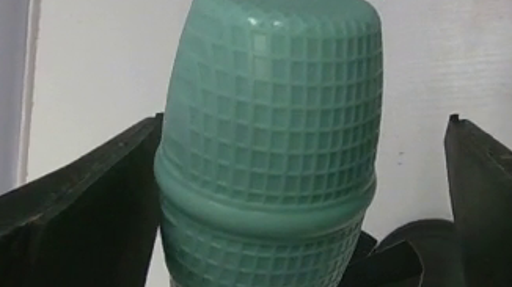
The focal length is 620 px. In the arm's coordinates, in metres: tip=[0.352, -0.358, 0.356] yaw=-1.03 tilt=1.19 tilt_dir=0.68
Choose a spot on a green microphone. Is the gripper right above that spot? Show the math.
Green microphone: at (264, 160)
Going straight down, the gripper lands at: (307, 136)
Gap right in the picture ≈ 0.009 m (as if seen from straight overhead; perspective puts the point's pixel left of the landing spot)
Gap up in the picture ≈ -0.011 m
Picture right, in the arm's axes = (cos(yaw), sin(yaw)) = (cos(-1.03), sin(-1.03)) = (0.515, -0.857)
Picture up, in the arm's axes = (-sin(yaw), cos(yaw)) = (0.857, 0.515)
Move = gap right * picture right + gap up * picture up = 0.009 * (0.515, -0.857) + (-0.011) * (0.857, 0.515) = (-0.005, -0.013) m
New position = tip + move = (0.352, -0.358) + (-0.005, -0.013) = (0.347, -0.371) m
Distance to move = sqrt((-0.005)^2 + (-0.013)^2) = 0.014 m
Lined up (within 0.02 m)? 0.014 < 0.02, so yes
